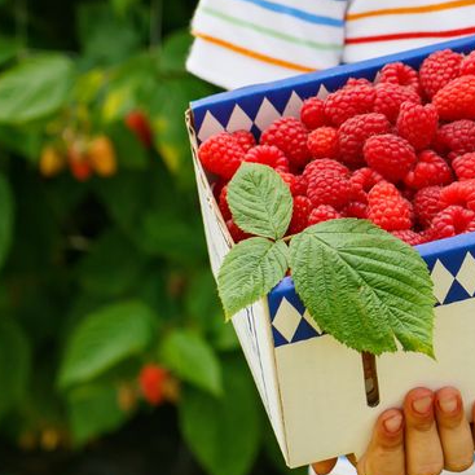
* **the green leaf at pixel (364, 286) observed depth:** 89.6 cm
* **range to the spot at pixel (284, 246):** 91.2 cm
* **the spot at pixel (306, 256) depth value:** 90.5 cm
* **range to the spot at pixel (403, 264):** 90.7 cm
